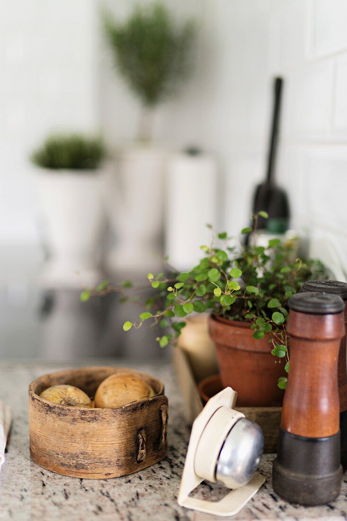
Q1. Which is closest to the camera between the dark brown wooden grinder at 311,402 and the terracotta pot at 247,363?
1) the dark brown wooden grinder 2) the terracotta pot
A1. 1)

Q2. Not the length, the width: how wide is the round wooden container at 96,428?
1) 73 millimeters 2) 144 millimeters 3) 284 millimeters
A2. 2)

Q3. With the gripper opened to 38 millimeters, will the dark brown wooden grinder at 311,402 fit between the fingers?
1) Yes 2) No
A3. 2)

Q4. What's the physical length of the onion at 122,390?
1) 40 millimeters 2) 60 millimeters 3) 92 millimeters 4) 139 millimeters
A4. 2)

Q5. If I'm looking through this camera, how far away is the onion at 122,390?
1) 2077 millimeters 2) 949 millimeters 3) 198 millimeters 4) 433 millimeters
A5. 2)

Q6. Next: overall length of the dark brown wooden grinder at 311,402.
1) 74 millimeters 2) 124 millimeters 3) 207 millimeters 4) 346 millimeters
A6. 3)

